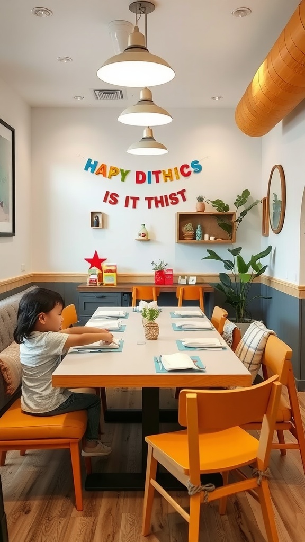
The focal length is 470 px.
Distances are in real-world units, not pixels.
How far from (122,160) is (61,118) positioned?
2.98 ft

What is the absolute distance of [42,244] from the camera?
5.87 metres

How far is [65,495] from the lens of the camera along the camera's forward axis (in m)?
2.50

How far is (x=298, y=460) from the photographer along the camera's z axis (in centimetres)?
293

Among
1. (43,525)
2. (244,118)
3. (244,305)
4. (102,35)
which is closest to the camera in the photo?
(43,525)

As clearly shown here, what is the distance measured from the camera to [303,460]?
264cm

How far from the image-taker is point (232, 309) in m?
5.95

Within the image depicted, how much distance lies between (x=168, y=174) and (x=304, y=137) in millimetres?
2027

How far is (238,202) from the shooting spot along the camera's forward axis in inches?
221

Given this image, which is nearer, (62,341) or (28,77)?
(62,341)

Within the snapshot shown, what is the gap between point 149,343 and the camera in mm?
2723

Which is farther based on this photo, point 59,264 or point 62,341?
point 59,264

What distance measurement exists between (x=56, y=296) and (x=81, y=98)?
140 inches

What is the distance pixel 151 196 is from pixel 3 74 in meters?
2.15

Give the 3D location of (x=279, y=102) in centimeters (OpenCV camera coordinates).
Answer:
(97, -129, 357)

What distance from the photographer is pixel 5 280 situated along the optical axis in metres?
4.82

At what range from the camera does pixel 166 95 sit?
5207 millimetres

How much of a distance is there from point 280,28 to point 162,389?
3165 mm

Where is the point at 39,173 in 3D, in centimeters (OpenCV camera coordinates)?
(-141, -122, 583)

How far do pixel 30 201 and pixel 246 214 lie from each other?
2693mm

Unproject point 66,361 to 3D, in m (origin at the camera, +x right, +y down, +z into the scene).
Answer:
(-0.42, 0.45, 2.32)

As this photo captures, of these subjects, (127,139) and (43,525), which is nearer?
(43,525)

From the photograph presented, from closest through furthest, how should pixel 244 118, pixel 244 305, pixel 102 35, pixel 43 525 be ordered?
1. pixel 43 525
2. pixel 102 35
3. pixel 244 118
4. pixel 244 305
